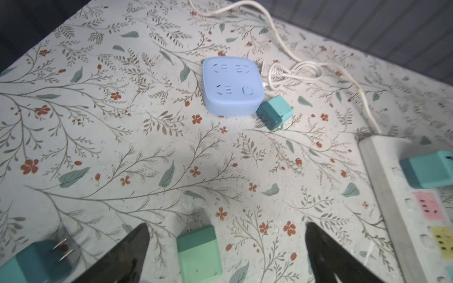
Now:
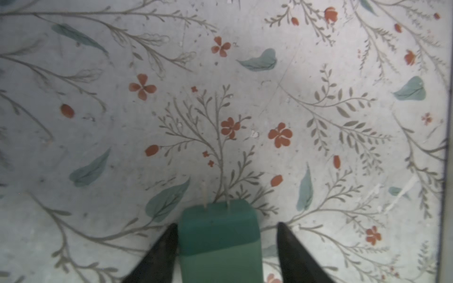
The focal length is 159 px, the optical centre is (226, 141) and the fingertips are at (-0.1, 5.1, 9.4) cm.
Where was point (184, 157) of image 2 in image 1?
[244, 249]
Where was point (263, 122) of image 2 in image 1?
[279, 222]
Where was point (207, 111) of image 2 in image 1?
[251, 221]
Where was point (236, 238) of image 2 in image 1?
out of view
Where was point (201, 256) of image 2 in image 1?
out of view
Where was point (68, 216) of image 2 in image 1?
out of view
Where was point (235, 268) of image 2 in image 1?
out of view
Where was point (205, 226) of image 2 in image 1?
out of view
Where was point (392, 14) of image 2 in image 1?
[327, 155]
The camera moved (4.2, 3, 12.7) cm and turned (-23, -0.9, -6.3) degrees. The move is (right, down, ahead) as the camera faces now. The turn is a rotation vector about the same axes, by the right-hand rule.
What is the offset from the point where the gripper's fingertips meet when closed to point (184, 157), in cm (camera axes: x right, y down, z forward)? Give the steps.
In image 1: (244, 249)
Lens distortion: small
With the camera's turn undone = (244, 249) rotated by (23, 0.9, 6.3) degrees = (237, 174)
Disparity in x = 237 - 184 = 53 px
Pixels from centre = 237 - 226 = 11 px
Depth = (focal length * move right - pixels from centre * move ahead) / disparity = (159 * 4.2 - 11 * 12.7) / 53 = (667.8 - 139.7) / 53 = 528.1 / 53 = 10.0 cm
Right of the camera = (x - centre x) * depth / focal length = (184 - 226) * 10.0 / 159 = -2.6 cm
Down from the camera = (y - centre y) * depth / focal length = (157 - 141) * 10.0 / 159 = 1.0 cm
Offset = (right, down, depth) - fingertips = (-2.6, 1.0, 10.0) - (-0.1, 5.1, 9.4) = (-2.5, -4.1, 0.6) cm
Would closing now pinch that exact spot? no
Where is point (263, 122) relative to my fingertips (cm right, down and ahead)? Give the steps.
In image 1: (279, 222)
Lens distortion: small, but non-square pixels can throw off triangulation
Depth ~ 10.9 cm
Right of the camera = (x - centre x) * depth / focal length = (263 - 226) * 10.9 / 159 = 2.5 cm
Down from the camera = (y - centre y) * depth / focal length = (122 - 141) * 10.9 / 159 = -1.3 cm
Offset = (right, down, depth) - fingertips = (2.5, -1.3, 10.9) - (-0.1, 5.1, 9.4) = (2.6, -6.4, 1.5) cm
Would closing now pinch that exact spot? no
